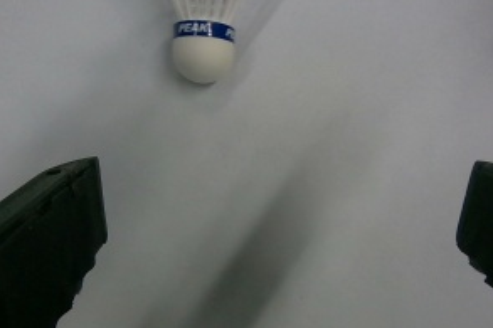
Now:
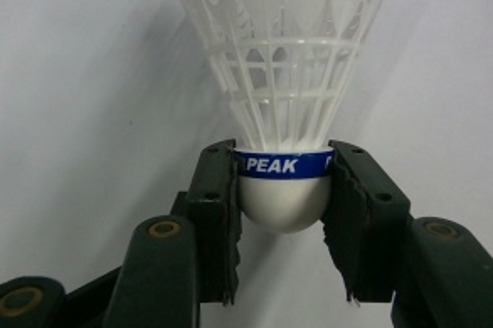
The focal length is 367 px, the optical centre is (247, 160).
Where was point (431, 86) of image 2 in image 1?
[389, 51]
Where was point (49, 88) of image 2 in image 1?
[83, 8]
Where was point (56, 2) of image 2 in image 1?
out of view
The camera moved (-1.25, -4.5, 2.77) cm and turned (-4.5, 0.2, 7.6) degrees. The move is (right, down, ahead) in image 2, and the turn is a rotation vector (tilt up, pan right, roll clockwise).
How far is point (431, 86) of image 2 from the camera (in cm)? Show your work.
In image 1: (389, 51)
Lens distortion: small
Without the rotation = (389, 51) rotated by (4.5, -0.2, -7.6) degrees = (374, 1)
Disparity in y = 1 - 86 = -85 px
Pixels from centre = 1 - 160 = -159 px
Depth = (focal length · move down - pixels from centre · move ahead) / disparity = (367 · (-4.5) - (-159) · 2.77) / (-85) = (-1651.5 - (-440.43)) / (-85) = -1211.07 / (-85) = 14.2 cm
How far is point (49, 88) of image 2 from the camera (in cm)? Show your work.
In image 1: (83, 8)
Lens distortion: small
Without the rotation = (83, 8) rotated by (4.5, -0.2, -7.6) degrees = (54, -3)
Disparity in y = -3 - 88 = -91 px
Pixels from centre = -3 - 160 = -163 px
Depth = (focal length · move down - pixels from centre · move ahead) / disparity = (367 · (-4.5) - (-163) · 2.77) / (-91) = (-1651.5 - (-451.51)) / (-91) = -1199.99 / (-91) = 13.2 cm
